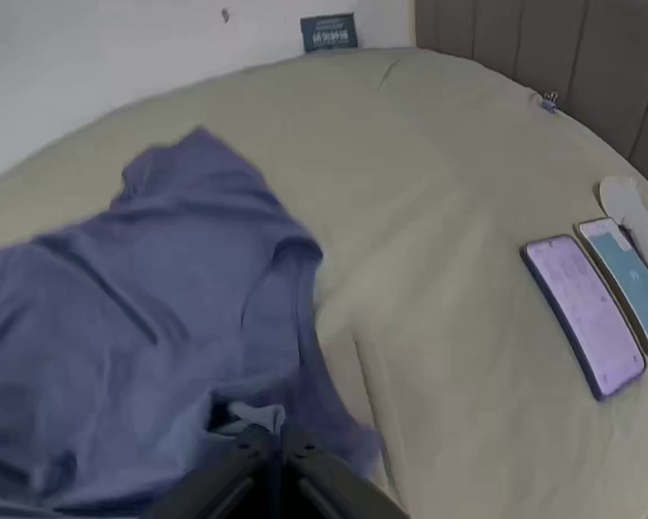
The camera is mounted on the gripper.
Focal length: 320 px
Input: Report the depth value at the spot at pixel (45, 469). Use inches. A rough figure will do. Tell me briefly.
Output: In camera coordinates, the spot at pixel (45, 469) has a depth of 6 in.
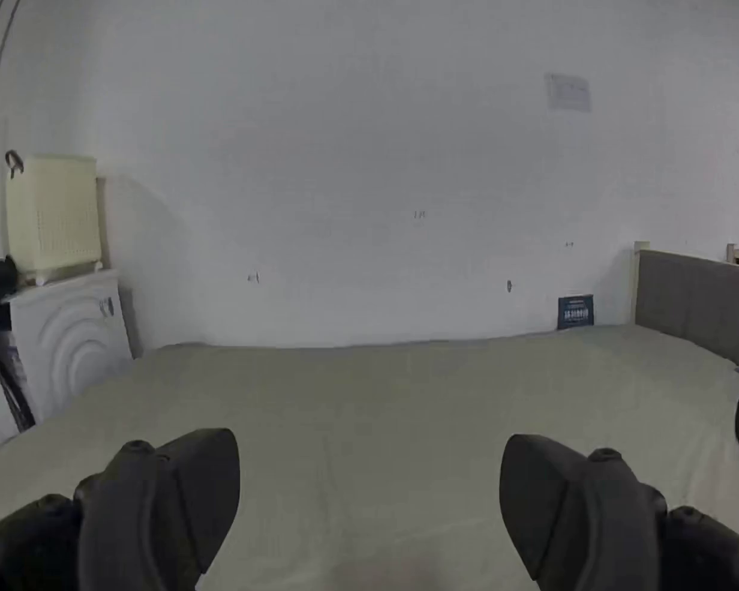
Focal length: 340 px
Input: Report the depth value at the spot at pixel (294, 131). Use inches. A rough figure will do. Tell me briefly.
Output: In camera coordinates, the spot at pixel (294, 131) has a depth of 45 in.
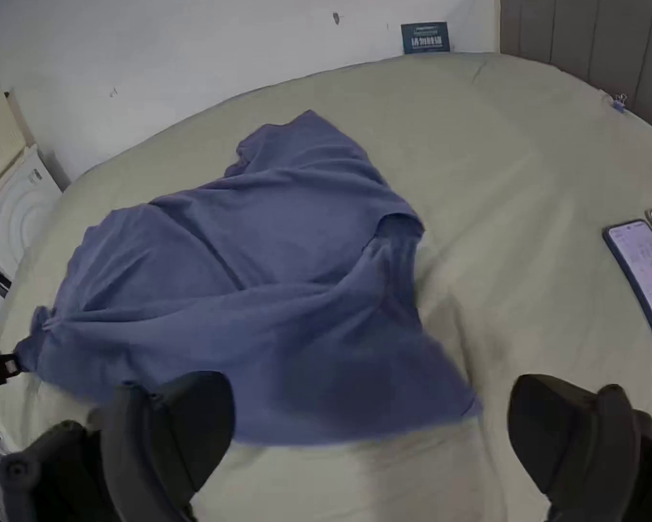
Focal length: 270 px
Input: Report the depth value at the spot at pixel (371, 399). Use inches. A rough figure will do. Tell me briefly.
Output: In camera coordinates, the spot at pixel (371, 399) has a depth of 6 in.
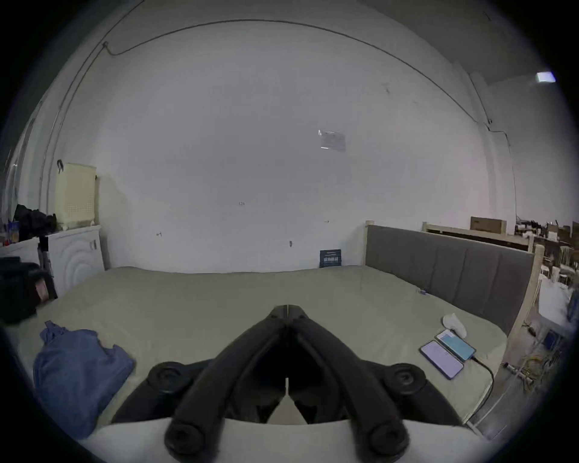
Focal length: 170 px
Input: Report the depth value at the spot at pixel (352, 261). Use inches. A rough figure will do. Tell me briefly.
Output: In camera coordinates, the spot at pixel (352, 261) has a depth of 51 in.
